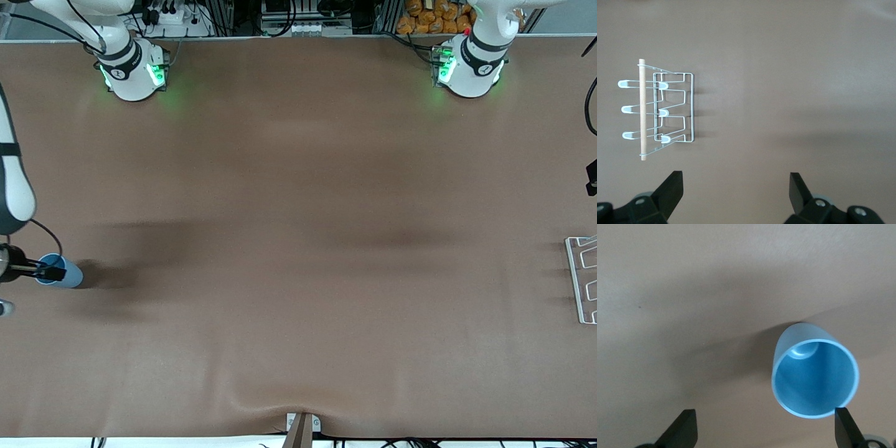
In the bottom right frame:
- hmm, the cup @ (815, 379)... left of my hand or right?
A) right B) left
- A)
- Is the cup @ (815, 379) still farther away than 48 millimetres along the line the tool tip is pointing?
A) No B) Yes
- B)
